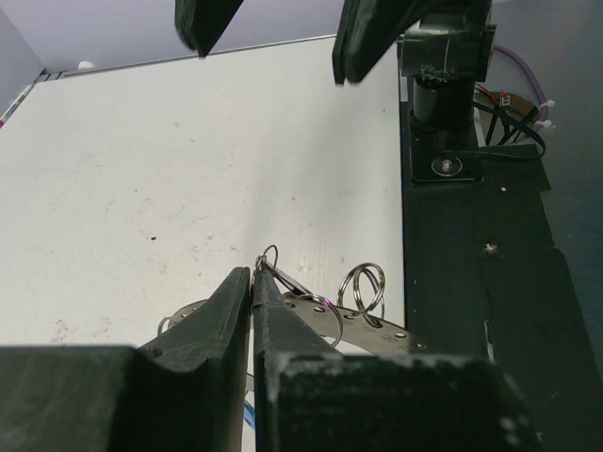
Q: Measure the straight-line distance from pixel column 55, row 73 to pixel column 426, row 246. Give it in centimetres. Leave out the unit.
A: 85.8
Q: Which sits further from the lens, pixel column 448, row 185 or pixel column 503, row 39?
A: pixel column 503, row 39
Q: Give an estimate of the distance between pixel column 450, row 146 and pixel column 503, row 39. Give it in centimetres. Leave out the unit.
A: 22.8
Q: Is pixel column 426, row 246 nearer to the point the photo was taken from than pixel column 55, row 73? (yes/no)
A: yes
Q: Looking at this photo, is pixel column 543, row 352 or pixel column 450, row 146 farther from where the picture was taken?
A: pixel column 450, row 146
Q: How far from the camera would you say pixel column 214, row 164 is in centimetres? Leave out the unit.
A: 53.4
